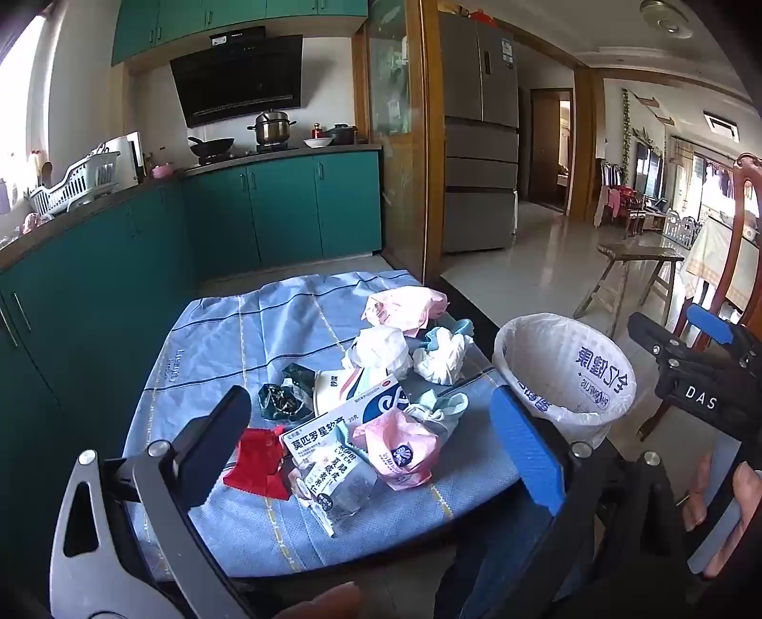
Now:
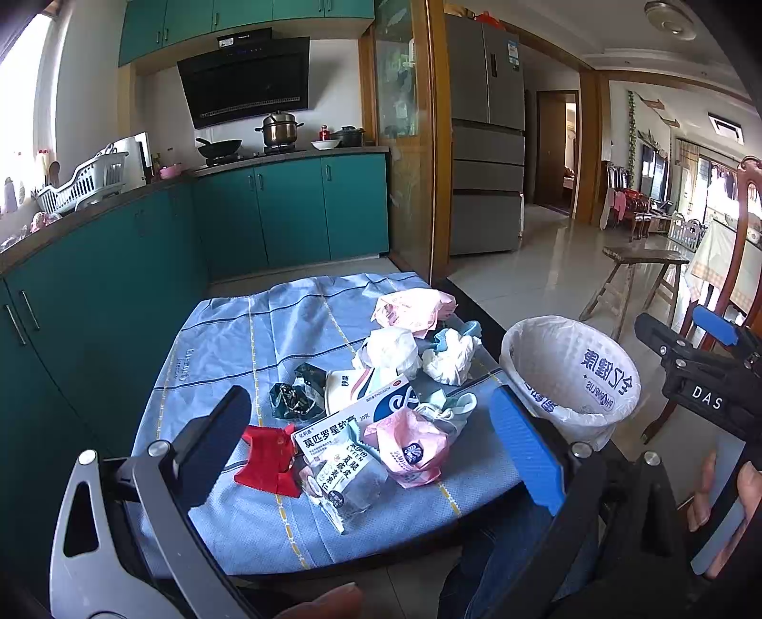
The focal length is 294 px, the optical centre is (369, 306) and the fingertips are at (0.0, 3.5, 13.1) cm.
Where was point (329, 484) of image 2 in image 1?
[317, 487]
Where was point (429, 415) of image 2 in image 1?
[419, 416]
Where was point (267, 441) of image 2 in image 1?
[255, 442]
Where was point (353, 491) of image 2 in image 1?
[343, 494]
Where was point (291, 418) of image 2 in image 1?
[280, 419]
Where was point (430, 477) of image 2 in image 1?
[421, 479]
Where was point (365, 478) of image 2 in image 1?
[354, 481]
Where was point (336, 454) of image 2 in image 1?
[325, 457]
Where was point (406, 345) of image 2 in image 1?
[396, 344]
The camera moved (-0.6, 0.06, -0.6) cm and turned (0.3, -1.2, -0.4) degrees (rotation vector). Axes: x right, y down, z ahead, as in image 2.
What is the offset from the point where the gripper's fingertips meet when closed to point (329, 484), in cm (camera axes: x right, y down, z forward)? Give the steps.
In image 1: (317, 487)
Lens distortion: too large to triangulate
Depth: about 22.5 cm
Right of the camera: about -3.6 cm
Down from the camera: about 15.9 cm
From the fingertips = (right, down, depth) - fingertips = (-3.6, 15.9, 22.5) - (0.0, 3.5, 13.1) = (-3.6, 12.4, 9.4) cm
Between the fingers? no
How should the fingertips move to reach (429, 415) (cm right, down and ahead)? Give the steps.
In image 1: (419, 416)
Lens distortion: small
With the camera's turn undone = (419, 416) rotated by (-0.3, 1.2, 0.4) degrees = (425, 419)
Parallax in x = 425 - 429 = -4 px, too small to triangulate
Depth: about 26.9 cm
Right of the camera: about 5.9 cm
Down from the camera: about 10.7 cm
From the fingertips = (right, down, depth) - fingertips = (5.9, 10.7, 26.9) - (0.0, 3.5, 13.1) = (5.9, 7.2, 13.8) cm
Between the fingers? no
